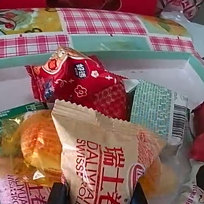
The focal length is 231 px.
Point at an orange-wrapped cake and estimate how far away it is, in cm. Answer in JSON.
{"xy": [35, 148], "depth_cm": 12.9}
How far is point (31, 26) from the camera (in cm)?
28.1
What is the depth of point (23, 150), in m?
0.134
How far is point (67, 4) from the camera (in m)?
0.387
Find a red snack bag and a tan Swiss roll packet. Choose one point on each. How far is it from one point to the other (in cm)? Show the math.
Red snack bag: pixel (80, 86), depth ≈ 21.0 cm
Tan Swiss roll packet: pixel (101, 168), depth ≈ 10.4 cm
Difference in the image plane ≈ 6.0 cm
Depth difference = 21.0 − 10.4 = 10.6 cm
Total distance = √(difference in the image plane² + depth difference²) = √(6.0² + 10.6²) = 12.2 cm
